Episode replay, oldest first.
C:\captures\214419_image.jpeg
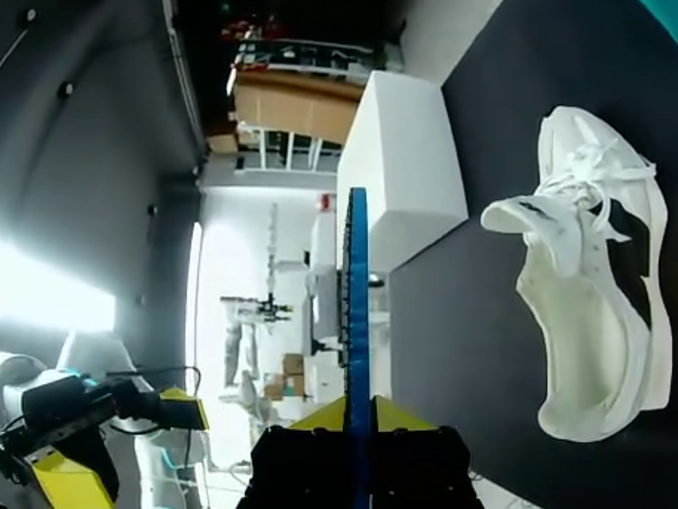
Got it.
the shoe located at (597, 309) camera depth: 7.1 inches
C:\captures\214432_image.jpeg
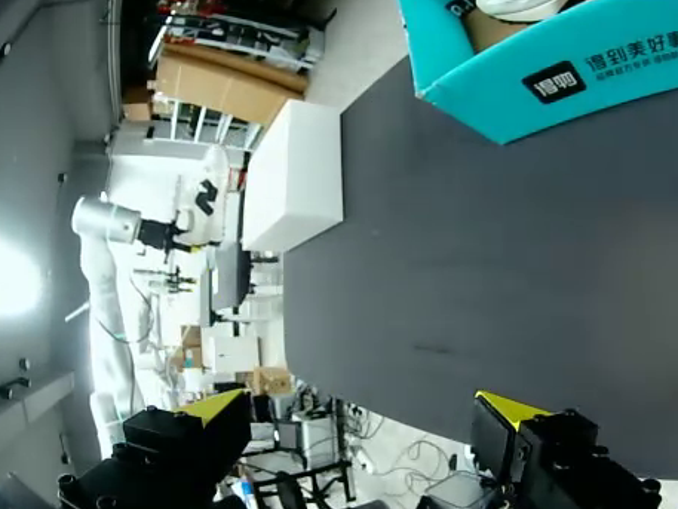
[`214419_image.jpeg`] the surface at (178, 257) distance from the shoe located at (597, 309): 193.0 inches
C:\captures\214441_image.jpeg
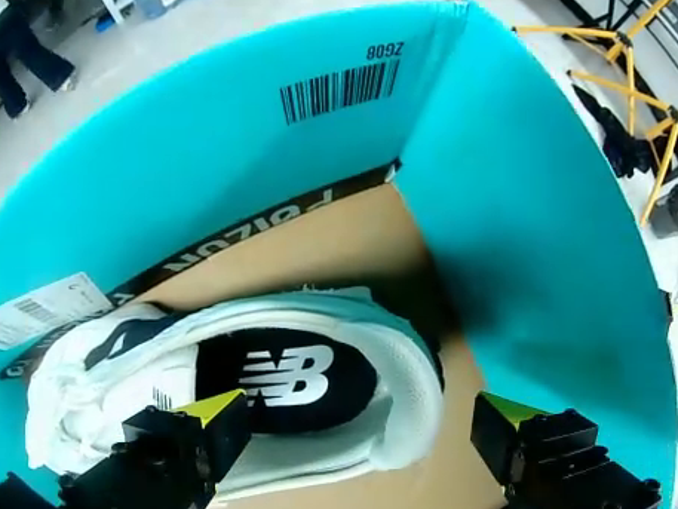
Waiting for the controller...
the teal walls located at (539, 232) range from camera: 3.6 inches
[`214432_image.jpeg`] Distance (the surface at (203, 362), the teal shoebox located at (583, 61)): 180.5 inches
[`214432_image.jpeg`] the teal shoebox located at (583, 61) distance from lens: 7.0 inches
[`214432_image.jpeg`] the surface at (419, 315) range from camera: 18.9 inches
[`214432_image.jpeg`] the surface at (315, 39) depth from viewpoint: 114.0 inches
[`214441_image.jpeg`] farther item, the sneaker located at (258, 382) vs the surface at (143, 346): the sneaker located at (258, 382)
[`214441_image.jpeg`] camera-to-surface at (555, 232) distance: 3.3 inches
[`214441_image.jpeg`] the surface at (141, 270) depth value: 6.3 inches
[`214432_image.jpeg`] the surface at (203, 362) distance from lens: 153.6 inches
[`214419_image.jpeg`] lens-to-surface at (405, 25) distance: 107.9 inches
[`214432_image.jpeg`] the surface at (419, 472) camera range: 53.6 inches
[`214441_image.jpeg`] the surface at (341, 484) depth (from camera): 6.8 inches
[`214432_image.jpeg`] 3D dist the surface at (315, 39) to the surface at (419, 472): 155.8 inches
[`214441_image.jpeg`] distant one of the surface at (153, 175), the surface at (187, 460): the surface at (153, 175)
